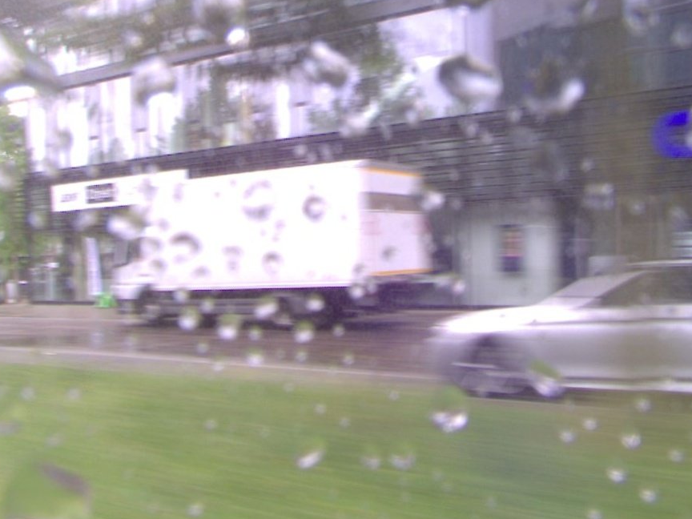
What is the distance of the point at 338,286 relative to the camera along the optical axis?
54.9ft

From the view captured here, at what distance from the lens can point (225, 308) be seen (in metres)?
18.4

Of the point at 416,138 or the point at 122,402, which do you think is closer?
the point at 122,402

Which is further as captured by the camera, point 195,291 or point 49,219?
point 49,219

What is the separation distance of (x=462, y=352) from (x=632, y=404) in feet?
10.7

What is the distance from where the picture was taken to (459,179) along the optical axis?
69.7 feet

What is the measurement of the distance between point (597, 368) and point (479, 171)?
13.1m

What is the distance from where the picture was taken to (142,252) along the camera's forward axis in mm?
20170

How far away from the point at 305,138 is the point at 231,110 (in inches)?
298

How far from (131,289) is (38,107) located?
9.61 m

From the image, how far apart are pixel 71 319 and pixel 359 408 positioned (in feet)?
63.8

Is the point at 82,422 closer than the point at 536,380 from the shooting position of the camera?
Yes

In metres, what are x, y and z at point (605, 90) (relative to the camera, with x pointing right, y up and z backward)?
(1.85, 1.16, -5.52)

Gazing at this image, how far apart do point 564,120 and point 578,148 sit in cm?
78

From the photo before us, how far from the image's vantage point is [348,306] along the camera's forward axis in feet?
54.2

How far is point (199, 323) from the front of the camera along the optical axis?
20.7 meters

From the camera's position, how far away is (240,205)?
18177 mm

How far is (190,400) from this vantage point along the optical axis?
716 cm

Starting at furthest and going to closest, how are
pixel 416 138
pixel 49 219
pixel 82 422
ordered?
pixel 49 219
pixel 416 138
pixel 82 422

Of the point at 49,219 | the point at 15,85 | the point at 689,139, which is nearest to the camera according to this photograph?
the point at 15,85

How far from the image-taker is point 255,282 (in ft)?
59.0

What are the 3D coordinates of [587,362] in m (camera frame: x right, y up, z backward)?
(2.43, -1.00, -7.76)

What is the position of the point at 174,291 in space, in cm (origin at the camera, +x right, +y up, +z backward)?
(-427, -78, -1992)
